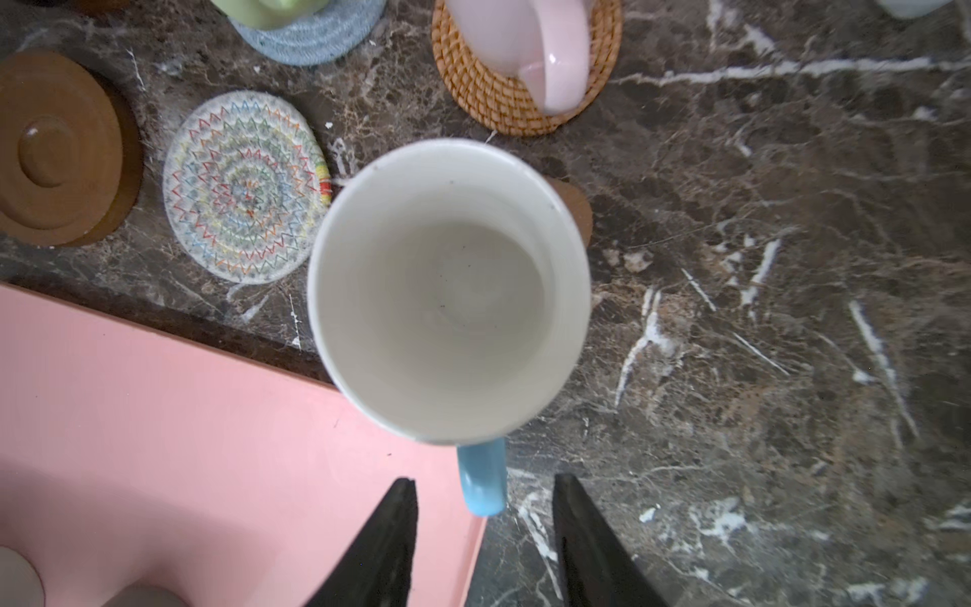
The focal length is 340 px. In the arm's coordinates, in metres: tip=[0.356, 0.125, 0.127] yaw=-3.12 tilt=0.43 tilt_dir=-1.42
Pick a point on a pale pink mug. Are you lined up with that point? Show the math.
Pale pink mug: at (500, 39)
Going straight down, the gripper lands at: (489, 465)
Offset right in the picture ~ 0.002 m
Offset up in the picture ~ 0.154 m
Picture right, in the arm's axes = (cos(yaw), sin(yaw)) = (cos(-3.12), sin(-3.12)) = (-1.000, -0.022)
Picture up, in the arm's axes = (-sin(yaw), cos(yaw)) = (0.022, -1.000)
Move = offset right * picture right + offset up * picture up = 0.002 * (-1.000, -0.022) + 0.154 * (0.022, -1.000) = (0.001, -0.154) m
New position = tip + move = (0.356, 0.125) + (0.001, -0.154) = (0.357, -0.029) m
Distance to move = sqrt(0.001**2 + (-0.154)**2) = 0.154 m
Lined up (within 0.02 m)? 0.154 >= 0.02, so no
